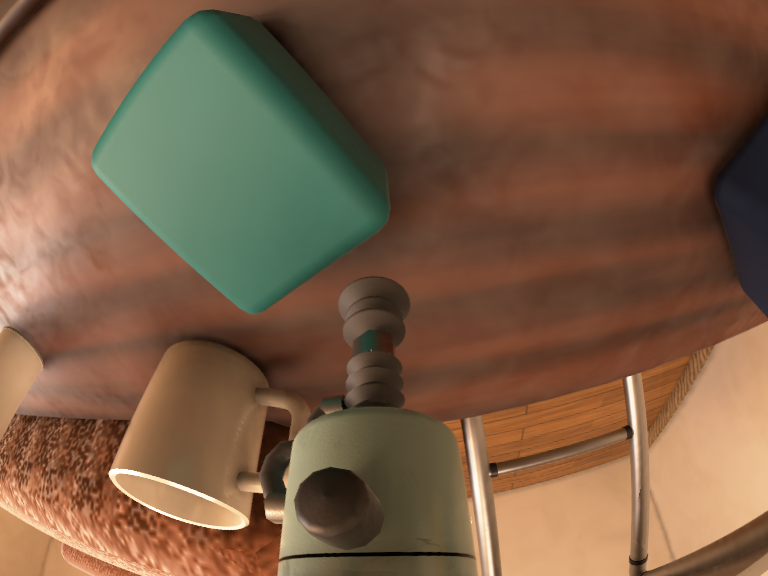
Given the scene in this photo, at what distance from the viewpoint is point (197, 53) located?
0.072 meters

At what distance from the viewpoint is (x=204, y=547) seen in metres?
0.180

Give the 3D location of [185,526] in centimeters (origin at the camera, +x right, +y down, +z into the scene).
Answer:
(-14.1, 17.0, 19.0)

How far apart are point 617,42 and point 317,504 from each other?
0.607ft

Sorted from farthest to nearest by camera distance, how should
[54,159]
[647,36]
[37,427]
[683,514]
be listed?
1. [683,514]
2. [37,427]
3. [54,159]
4. [647,36]

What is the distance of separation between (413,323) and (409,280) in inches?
1.17

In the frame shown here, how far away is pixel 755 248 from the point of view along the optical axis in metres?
0.120

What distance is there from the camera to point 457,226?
163 mm

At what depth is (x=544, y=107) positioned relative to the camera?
12.8 centimetres

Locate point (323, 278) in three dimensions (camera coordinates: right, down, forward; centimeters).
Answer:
(-3.0, -0.5, 17.9)

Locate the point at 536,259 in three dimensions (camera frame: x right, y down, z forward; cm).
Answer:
(7.9, -1.5, 17.4)

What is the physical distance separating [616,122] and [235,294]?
17.7cm

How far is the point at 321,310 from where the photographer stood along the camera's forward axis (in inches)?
7.53

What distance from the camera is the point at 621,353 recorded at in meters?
0.226

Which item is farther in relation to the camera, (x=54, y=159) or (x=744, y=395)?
(x=744, y=395)

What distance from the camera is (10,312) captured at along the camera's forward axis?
19.0 centimetres

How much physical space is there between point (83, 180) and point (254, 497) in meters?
0.223

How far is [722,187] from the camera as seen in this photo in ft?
0.422

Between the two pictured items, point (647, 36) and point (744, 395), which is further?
point (744, 395)

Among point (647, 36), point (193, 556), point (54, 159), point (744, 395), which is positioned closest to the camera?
point (647, 36)

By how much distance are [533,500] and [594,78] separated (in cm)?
275.3

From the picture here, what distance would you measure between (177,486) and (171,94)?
0.158m

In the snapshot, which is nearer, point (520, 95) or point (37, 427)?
point (520, 95)
